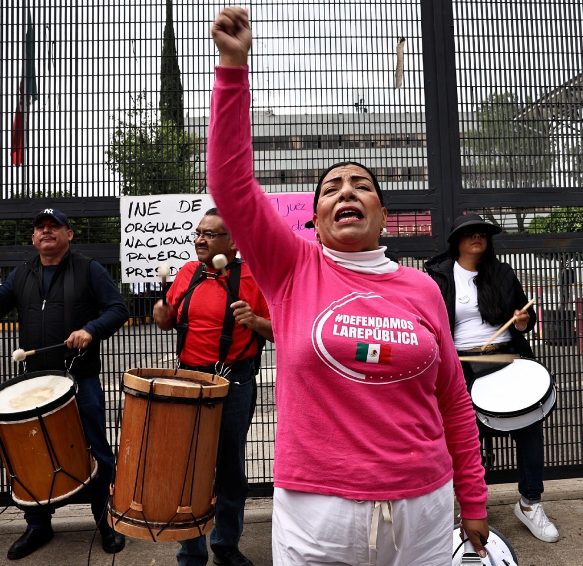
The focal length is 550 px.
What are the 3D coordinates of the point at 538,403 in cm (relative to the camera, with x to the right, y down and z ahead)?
(155, 76, 347)

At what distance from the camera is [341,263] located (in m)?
1.75

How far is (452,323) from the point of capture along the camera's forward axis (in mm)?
3957

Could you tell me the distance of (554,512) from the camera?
13.8ft

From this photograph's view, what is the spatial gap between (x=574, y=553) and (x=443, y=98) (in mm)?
3392

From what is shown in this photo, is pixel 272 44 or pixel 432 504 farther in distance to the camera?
pixel 272 44

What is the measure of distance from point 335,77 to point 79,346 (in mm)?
2735

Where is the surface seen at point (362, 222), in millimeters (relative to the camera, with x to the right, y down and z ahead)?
(223, -190, 1727)

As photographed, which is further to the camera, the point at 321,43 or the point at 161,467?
the point at 321,43

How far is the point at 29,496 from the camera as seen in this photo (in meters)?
3.28

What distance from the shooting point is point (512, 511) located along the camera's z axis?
422cm

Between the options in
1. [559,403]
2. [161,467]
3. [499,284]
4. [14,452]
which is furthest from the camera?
[559,403]

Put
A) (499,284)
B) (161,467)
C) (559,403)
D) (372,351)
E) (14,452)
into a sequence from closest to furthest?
1. (372,351)
2. (161,467)
3. (14,452)
4. (499,284)
5. (559,403)

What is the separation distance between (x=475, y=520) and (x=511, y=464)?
9.61ft

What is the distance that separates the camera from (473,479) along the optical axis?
1.86 metres

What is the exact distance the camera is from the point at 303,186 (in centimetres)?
427

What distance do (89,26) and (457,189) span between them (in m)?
3.14

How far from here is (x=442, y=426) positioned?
1.84m

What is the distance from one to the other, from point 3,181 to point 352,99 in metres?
2.77

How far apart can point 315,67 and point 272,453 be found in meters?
3.12

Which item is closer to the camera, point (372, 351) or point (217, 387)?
point (372, 351)

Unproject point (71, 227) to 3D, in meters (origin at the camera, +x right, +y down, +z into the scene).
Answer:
(-1.67, -0.42, 4.20)

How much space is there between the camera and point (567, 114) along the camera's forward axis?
4605 millimetres
